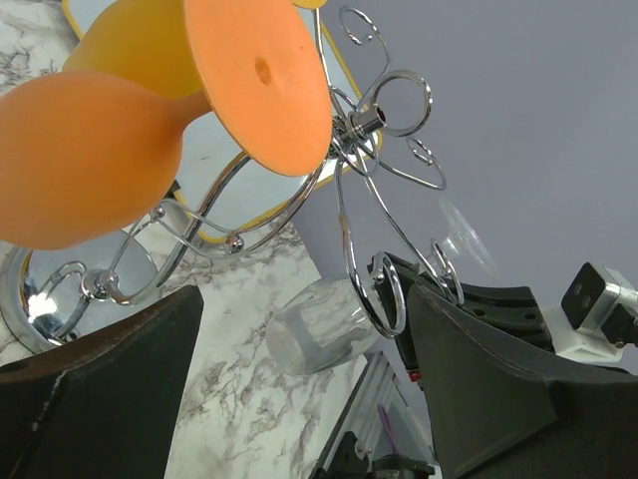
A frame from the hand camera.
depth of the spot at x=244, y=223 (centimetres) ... 51.5
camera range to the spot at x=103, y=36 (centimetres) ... 23.1
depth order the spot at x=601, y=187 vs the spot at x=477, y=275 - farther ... spot at x=477, y=275
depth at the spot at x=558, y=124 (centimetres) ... 54.8
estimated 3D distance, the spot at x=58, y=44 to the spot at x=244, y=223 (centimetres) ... 30.7
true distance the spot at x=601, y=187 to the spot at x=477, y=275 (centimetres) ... 22.4
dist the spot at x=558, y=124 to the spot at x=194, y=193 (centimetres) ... 51.2
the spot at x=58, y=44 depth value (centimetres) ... 46.6
